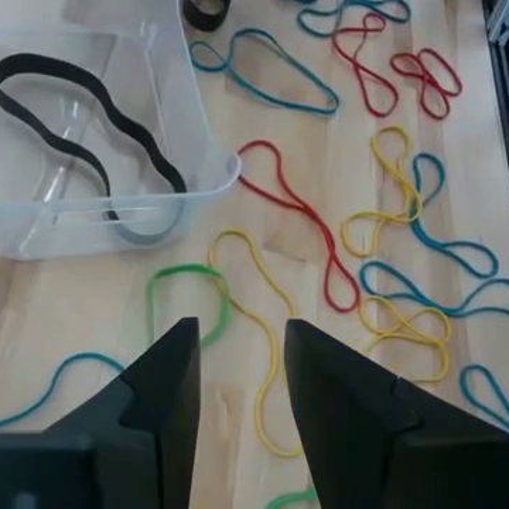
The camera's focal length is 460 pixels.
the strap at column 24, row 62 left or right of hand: left
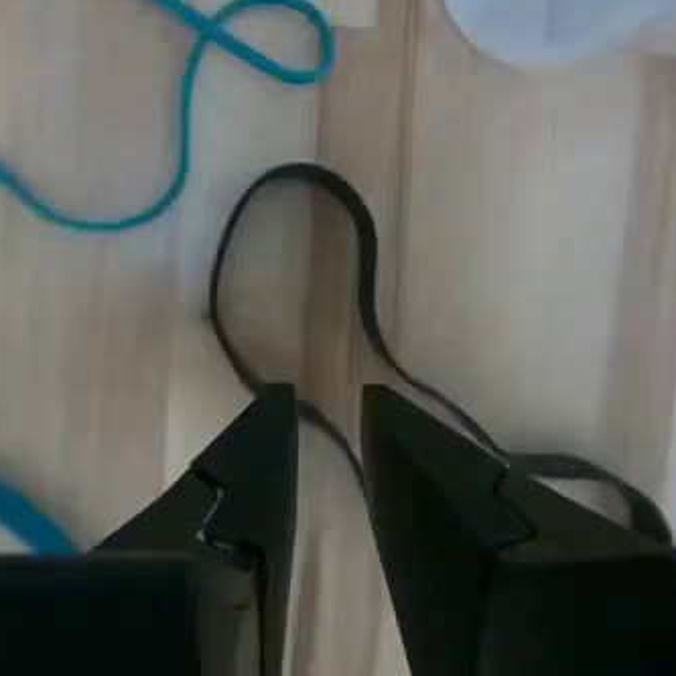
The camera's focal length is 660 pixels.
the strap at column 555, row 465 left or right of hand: right
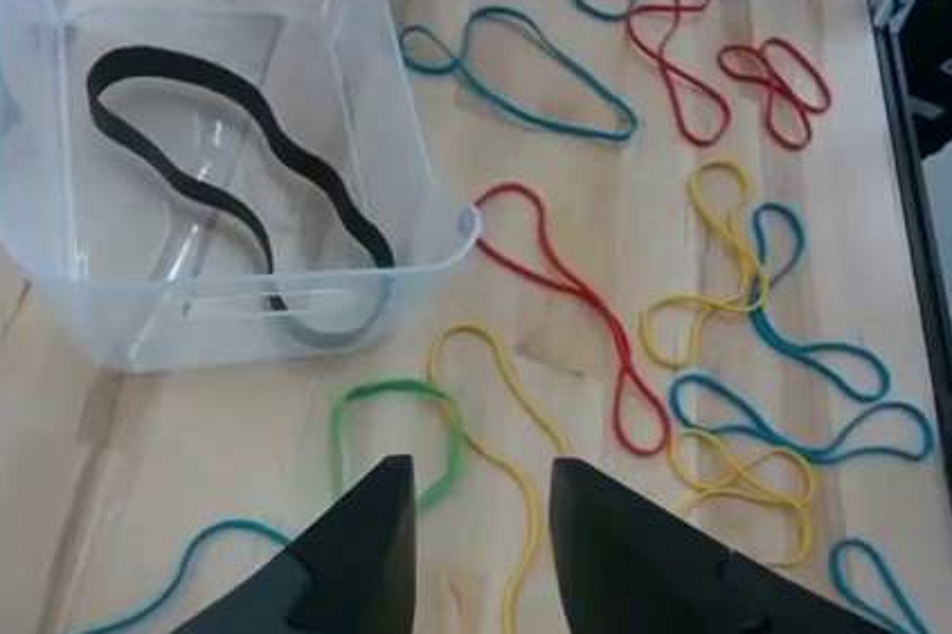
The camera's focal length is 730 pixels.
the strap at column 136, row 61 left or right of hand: left
